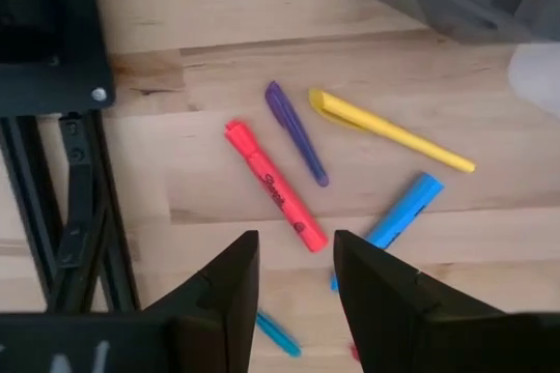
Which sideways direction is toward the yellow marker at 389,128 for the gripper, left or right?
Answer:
Right.
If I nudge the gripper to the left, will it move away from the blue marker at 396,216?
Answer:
Yes.
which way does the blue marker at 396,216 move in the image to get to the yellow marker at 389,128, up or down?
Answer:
Up.
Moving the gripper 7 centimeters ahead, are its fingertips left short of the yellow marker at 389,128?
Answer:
Yes.
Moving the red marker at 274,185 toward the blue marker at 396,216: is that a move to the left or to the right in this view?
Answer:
Right.
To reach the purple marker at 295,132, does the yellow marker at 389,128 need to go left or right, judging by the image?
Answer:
Left.
